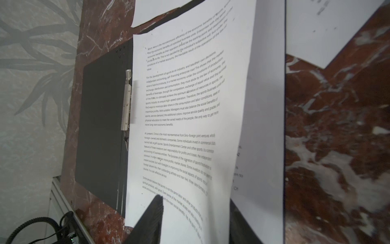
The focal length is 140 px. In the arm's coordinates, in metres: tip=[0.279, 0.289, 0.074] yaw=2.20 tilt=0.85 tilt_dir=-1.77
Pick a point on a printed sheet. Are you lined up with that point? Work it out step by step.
Printed sheet: pixel (179, 115)
Where the gripper would land if lowered straight down: (223, 180)
Gap right in the picture: about -0.057 m
Gap up in the picture: about 0.068 m
Picture right, in the arm's axes = (cos(yaw), sin(yaw)) = (cos(2.20), sin(2.20)) = (-0.589, 0.808)
Picture up, in the arm's axes = (-sin(yaw), cos(yaw)) = (-0.808, -0.589)
Move = gap right * picture right + gap up * picture up = -0.057 * (-0.589, 0.808) + 0.068 * (-0.808, -0.589) = (-0.021, -0.086) m
Target = tip + move = (0.279, 0.289) + (-0.021, -0.086) = (0.258, 0.203) m
Distance to move = sqrt((-0.021)^2 + (-0.086)^2) = 0.089 m
Lined up (within 0.02 m)? 0.089 >= 0.02, so no
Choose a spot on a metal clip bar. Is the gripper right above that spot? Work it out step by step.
Metal clip bar: pixel (127, 99)
Where the gripper would land if lowered straight down: (223, 180)
Gap right in the picture: about -0.149 m
Gap up in the picture: about 0.101 m
Picture right, in the arm's axes = (cos(yaw), sin(yaw)) = (cos(2.20), sin(2.20)) = (-0.589, 0.808)
Picture up, in the arm's axes = (-sin(yaw), cos(yaw)) = (-0.808, -0.589)
Move = gap right * picture right + gap up * picture up = -0.149 * (-0.589, 0.808) + 0.101 * (-0.808, -0.589) = (0.006, -0.180) m
Target = tip + move = (0.279, 0.289) + (0.006, -0.180) = (0.285, 0.109) m
Distance to move = sqrt(0.006^2 + (-0.180)^2) = 0.180 m
Lined up (within 0.02 m)? 0.180 >= 0.02, so no
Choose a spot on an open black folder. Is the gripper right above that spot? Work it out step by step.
Open black folder: pixel (101, 126)
Where the gripper would land if lowered straight down: (223, 180)
Gap right in the picture: about -0.292 m
Gap up in the picture: about 0.069 m
Picture right, in the arm's axes = (cos(yaw), sin(yaw)) = (cos(2.20), sin(2.20)) = (-0.589, 0.808)
Picture up, in the arm's axes = (-sin(yaw), cos(yaw)) = (-0.808, -0.589)
Move = gap right * picture right + gap up * picture up = -0.292 * (-0.589, 0.808) + 0.069 * (-0.808, -0.589) = (0.116, -0.277) m
Target = tip + move = (0.279, 0.289) + (0.116, -0.277) = (0.395, 0.012) m
Distance to move = sqrt(0.116^2 + (-0.277)^2) = 0.300 m
Lined up (within 0.02 m)? 0.300 >= 0.02, so no
